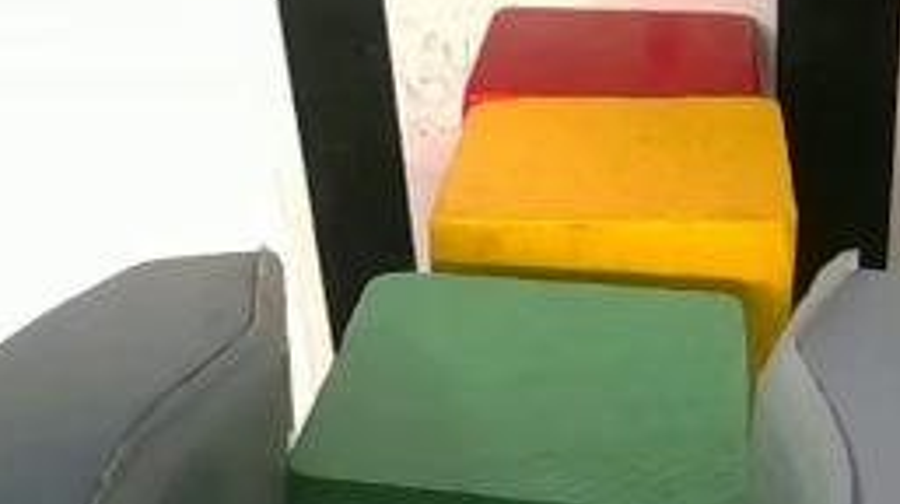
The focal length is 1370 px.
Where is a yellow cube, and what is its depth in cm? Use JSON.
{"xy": [586, 190], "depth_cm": 15.8}
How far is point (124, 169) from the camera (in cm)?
25.2
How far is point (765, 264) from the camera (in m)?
0.149
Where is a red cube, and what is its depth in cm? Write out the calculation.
Pixel: (541, 50)
Edge pixels: (477, 62), (757, 41)
Size in the image = √((757 - 477)² + (62 - 41)²) = 281 px
Real size ≈ 4.2 cm
Distance from the camera = focal length × real size / size in the image = 1370 × 4.2 / 281 = 20.5 cm
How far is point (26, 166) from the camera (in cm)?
25.7
